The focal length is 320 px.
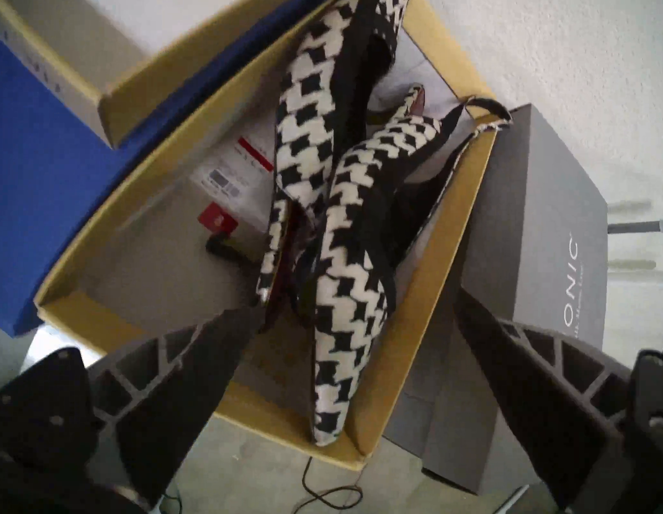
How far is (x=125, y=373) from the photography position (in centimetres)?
7.0

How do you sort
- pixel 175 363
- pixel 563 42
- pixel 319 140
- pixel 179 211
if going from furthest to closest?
pixel 563 42 → pixel 179 211 → pixel 319 140 → pixel 175 363

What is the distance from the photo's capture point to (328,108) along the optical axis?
0.486ft

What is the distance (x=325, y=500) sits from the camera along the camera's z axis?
1282 millimetres

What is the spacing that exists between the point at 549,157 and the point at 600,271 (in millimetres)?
138

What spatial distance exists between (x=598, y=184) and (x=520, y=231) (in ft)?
0.85

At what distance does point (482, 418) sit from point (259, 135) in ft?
0.76

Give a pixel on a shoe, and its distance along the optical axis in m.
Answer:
(347, 273), 0.133 m

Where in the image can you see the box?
[434,310]

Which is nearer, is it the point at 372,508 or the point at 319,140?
the point at 319,140

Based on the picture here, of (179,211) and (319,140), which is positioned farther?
(179,211)

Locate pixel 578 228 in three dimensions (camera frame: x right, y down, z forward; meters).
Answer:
(0.216, -0.022, 0.242)

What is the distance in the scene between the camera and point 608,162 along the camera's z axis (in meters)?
0.30

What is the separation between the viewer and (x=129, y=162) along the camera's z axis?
103 mm

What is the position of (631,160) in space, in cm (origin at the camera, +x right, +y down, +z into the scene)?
(33.2, -10.3, 27.5)

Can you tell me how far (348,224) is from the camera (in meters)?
0.14

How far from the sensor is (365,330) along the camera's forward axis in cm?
14.0

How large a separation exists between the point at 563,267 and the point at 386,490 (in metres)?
1.67

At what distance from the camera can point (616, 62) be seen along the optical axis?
0.660ft
